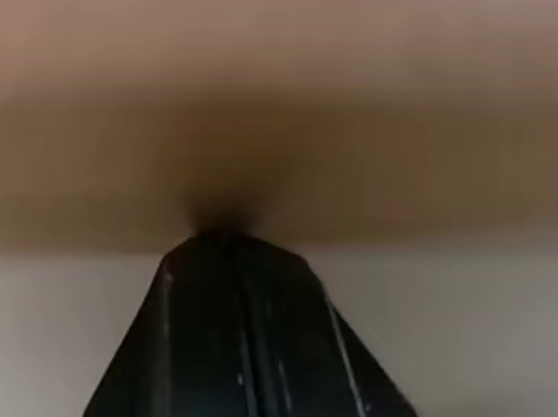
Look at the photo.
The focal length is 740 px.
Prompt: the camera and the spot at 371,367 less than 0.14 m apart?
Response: Yep.

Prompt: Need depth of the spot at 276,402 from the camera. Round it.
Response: Roughly 0.06 m.

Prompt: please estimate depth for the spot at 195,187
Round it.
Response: Roughly 0.08 m.

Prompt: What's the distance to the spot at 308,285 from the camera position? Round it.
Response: Roughly 0.08 m.

